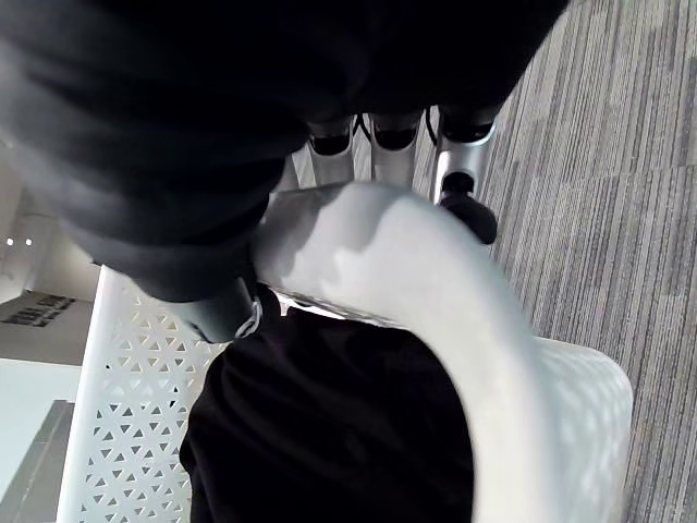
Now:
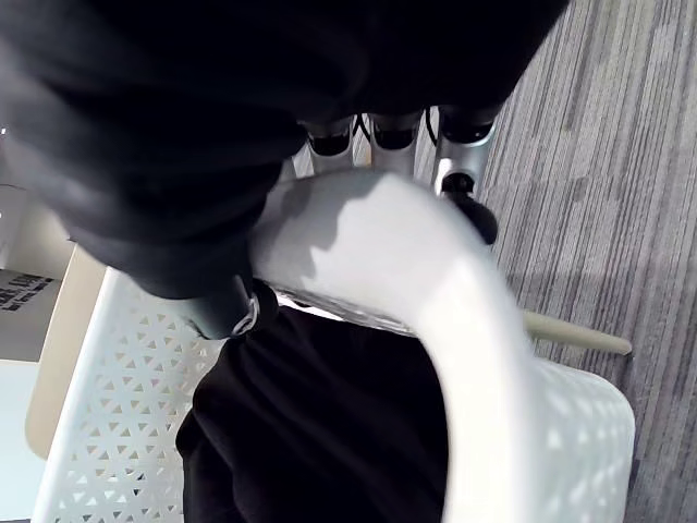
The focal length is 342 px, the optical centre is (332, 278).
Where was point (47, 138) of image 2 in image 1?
on the gripper
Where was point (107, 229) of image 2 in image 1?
on the gripper
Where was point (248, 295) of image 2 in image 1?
on the gripper
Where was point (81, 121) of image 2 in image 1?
on the gripper
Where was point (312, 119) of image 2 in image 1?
on the gripper
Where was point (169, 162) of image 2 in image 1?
on the gripper
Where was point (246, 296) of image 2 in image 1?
on the gripper
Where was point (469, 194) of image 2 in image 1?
on the gripper
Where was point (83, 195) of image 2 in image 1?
on the gripper
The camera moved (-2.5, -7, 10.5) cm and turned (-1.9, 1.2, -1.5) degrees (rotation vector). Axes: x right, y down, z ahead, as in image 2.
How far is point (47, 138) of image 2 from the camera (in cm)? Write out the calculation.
In image 1: it moves with the camera, so can't triangulate
Estimated depth: about 4.8 cm
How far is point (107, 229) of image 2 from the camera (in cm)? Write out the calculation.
In image 1: it moves with the camera, so can't triangulate
Estimated depth: about 5.9 cm
